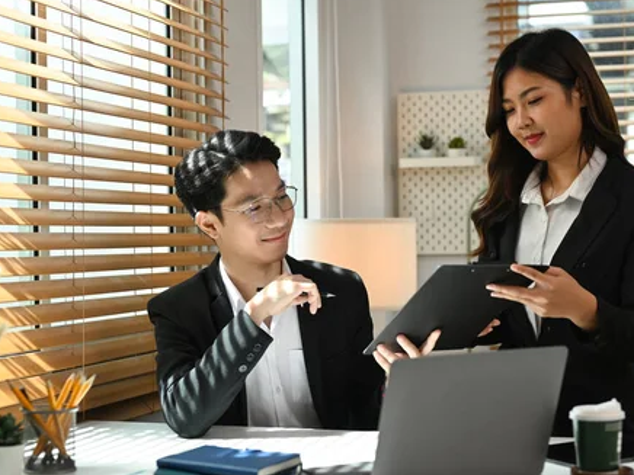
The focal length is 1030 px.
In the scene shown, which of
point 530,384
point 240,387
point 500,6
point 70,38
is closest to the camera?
point 530,384

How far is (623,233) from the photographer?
2.01 metres

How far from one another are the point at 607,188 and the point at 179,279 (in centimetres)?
116

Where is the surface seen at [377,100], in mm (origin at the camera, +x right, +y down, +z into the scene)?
(250, -566, 4277)

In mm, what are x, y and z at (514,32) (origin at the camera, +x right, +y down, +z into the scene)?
(826, -860, 4314)

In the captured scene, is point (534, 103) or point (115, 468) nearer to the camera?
point (115, 468)

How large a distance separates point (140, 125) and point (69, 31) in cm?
51

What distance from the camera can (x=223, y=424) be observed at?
2103 millimetres

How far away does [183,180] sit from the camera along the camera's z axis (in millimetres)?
2169

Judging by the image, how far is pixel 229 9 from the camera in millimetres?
3021

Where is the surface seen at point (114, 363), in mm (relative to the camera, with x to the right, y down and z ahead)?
(-470, 293, 2404)

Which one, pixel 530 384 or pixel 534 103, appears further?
pixel 534 103

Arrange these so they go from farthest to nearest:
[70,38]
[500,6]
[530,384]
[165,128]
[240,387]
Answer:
[500,6] > [165,128] > [70,38] > [240,387] > [530,384]

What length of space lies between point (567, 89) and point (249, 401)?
3.01 feet

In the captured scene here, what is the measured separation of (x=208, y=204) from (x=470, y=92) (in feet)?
7.94

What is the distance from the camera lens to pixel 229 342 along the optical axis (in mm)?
1879

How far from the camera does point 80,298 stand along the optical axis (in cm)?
230

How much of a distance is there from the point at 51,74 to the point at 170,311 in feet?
1.87

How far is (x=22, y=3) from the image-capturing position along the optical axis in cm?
231

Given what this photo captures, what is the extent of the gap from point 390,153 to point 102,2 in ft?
7.22

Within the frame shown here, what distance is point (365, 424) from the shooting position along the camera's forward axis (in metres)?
2.19

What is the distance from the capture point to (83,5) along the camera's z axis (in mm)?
2408
